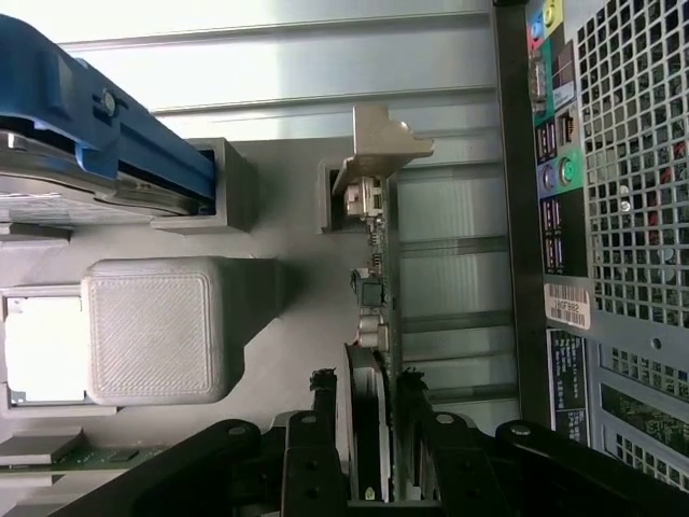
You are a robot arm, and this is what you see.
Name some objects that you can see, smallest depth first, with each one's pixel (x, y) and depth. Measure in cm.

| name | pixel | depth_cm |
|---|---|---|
| gray plastic box | [163, 331] | 7.9 |
| green circuit board | [84, 458] | 20.7 |

